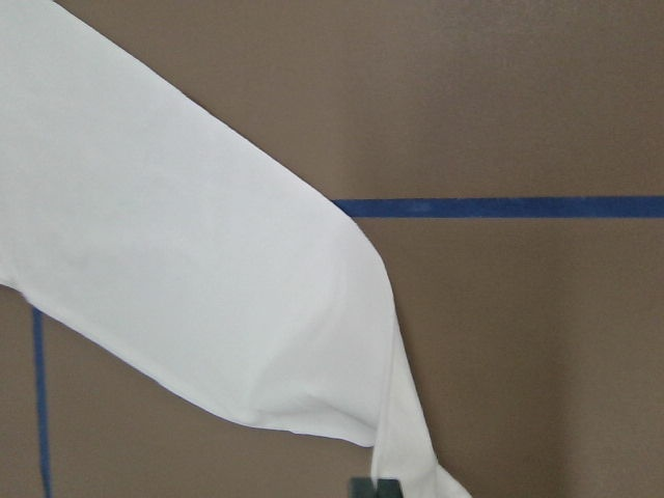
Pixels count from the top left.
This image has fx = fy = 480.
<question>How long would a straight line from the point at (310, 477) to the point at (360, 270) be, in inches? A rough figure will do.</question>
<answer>Roughly 5 inches.</answer>
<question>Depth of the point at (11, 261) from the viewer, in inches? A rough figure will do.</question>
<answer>Roughly 14 inches.</answer>
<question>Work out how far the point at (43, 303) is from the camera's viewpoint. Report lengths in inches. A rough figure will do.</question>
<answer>Roughly 14 inches.</answer>
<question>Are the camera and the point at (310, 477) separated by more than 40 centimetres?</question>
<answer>No.</answer>
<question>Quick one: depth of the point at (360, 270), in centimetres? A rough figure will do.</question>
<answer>Roughly 26 centimetres.</answer>
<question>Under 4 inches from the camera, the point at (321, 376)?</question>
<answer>No.</answer>
